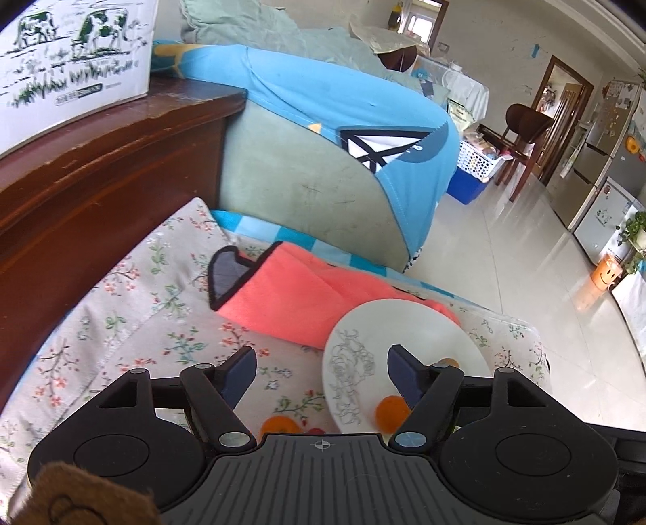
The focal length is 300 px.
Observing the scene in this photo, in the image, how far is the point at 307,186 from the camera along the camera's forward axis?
1.335ft

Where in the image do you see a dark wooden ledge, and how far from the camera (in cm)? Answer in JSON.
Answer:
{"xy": [101, 170], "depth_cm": 19.6}

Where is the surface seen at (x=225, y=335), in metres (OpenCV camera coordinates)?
(-0.096, 0.056, 0.281)

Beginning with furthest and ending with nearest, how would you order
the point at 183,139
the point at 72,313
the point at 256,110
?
the point at 256,110
the point at 183,139
the point at 72,313

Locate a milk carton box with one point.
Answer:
(73, 61)

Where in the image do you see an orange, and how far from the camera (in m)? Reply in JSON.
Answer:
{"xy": [389, 413], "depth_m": 0.232}

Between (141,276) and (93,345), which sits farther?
(141,276)

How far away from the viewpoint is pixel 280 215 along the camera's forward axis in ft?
1.470

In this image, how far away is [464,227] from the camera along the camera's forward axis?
4.577ft

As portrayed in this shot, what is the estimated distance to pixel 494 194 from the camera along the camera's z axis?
202.9cm

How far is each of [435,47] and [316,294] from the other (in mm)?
4641

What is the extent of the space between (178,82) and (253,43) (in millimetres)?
358

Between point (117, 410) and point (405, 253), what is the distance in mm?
415

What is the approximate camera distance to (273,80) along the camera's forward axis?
0.327m

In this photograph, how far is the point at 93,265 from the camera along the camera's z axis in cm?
23.1

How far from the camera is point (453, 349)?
326 mm

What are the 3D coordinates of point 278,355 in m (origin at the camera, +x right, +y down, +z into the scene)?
(-0.044, 0.074, 0.282)

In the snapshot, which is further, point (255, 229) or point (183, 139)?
point (255, 229)

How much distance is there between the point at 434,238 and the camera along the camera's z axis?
1.225 metres

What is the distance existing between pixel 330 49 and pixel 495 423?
4.154 feet
